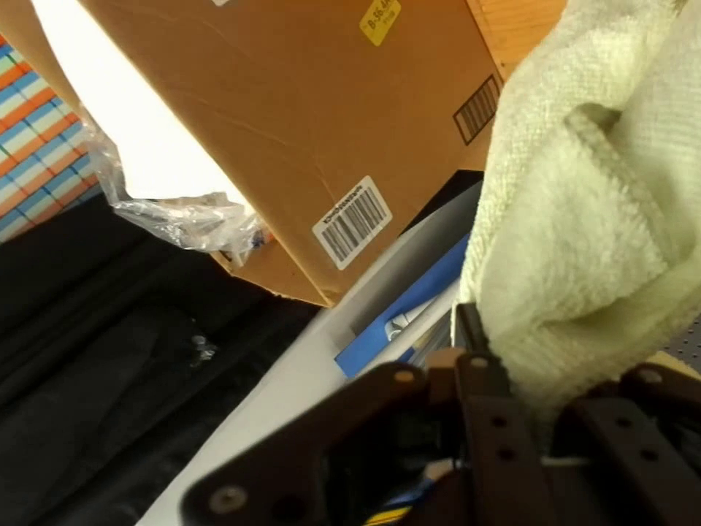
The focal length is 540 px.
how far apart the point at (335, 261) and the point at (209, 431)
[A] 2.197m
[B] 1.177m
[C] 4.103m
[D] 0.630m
[D]
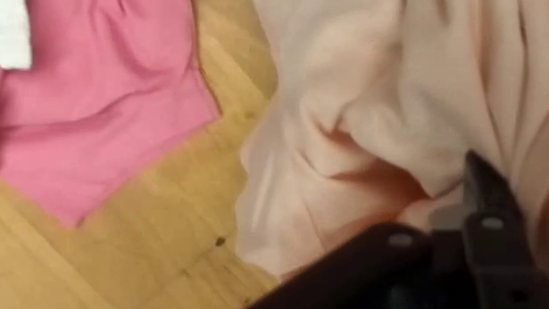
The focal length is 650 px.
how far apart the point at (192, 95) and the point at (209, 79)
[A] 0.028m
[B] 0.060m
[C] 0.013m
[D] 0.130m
[C]
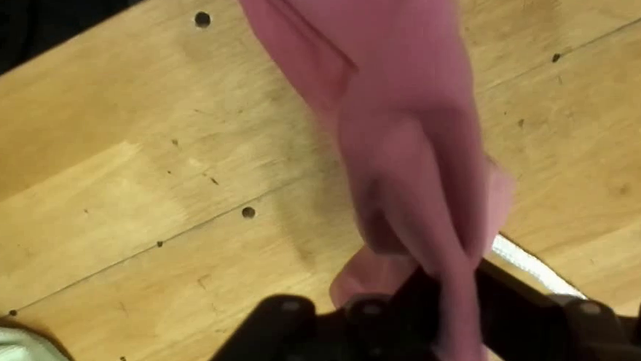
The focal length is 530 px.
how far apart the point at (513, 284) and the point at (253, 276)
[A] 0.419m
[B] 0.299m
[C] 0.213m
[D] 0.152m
[B]
